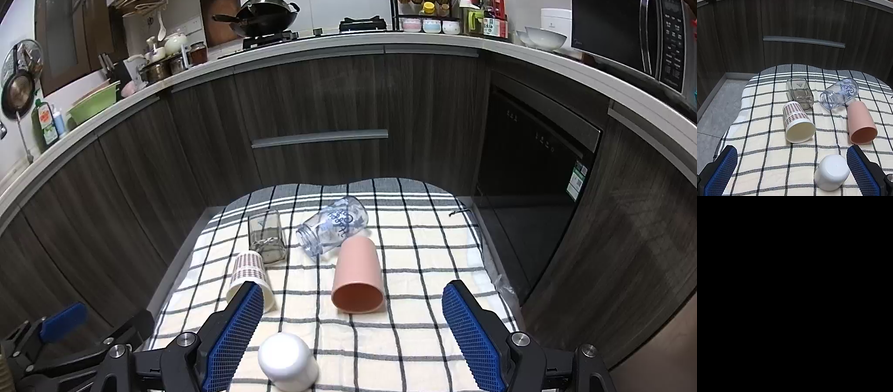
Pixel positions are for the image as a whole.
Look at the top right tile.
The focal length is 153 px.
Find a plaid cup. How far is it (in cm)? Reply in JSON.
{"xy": [797, 122], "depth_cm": 33.6}
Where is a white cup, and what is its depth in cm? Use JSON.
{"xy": [832, 172], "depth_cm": 25.8}
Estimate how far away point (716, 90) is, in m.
1.193
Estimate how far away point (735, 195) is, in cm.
27.1
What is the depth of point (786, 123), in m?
0.358
